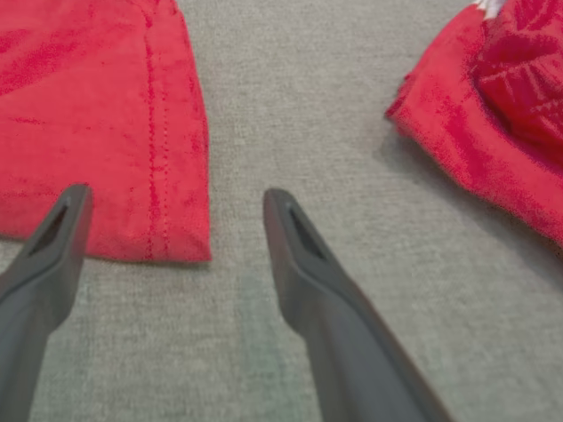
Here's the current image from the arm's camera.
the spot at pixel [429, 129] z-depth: 155 mm
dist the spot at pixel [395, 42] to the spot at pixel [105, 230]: 163 mm
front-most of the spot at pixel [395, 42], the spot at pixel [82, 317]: the spot at pixel [82, 317]
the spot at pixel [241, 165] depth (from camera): 152 mm
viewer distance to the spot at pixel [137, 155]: 138 mm
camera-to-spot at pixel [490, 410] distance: 123 mm
